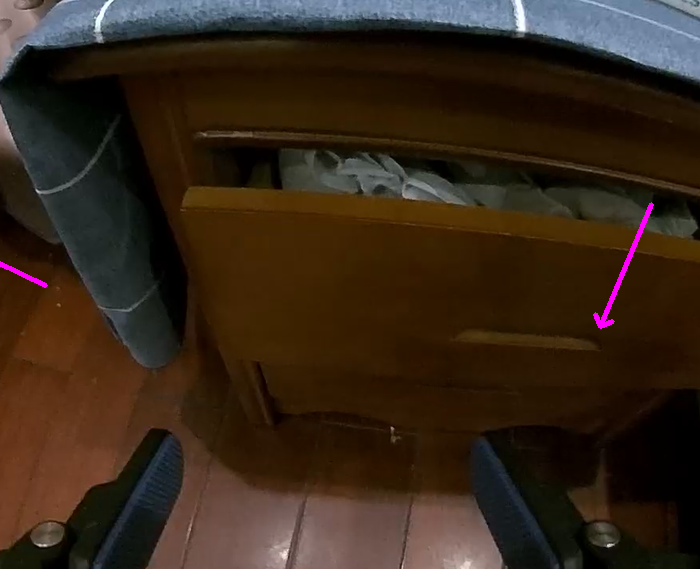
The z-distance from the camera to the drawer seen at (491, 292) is 236 millimetres.
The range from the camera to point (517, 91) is 183 millimetres.
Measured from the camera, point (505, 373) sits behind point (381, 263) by 88 millimetres.
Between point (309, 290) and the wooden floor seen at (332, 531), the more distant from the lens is the wooden floor seen at (332, 531).
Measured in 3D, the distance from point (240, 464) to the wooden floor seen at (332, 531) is 127 millimetres.
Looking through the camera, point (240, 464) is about 509 millimetres away.
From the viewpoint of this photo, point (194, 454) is 512 millimetres away.
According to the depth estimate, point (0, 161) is 512 millimetres from the camera.
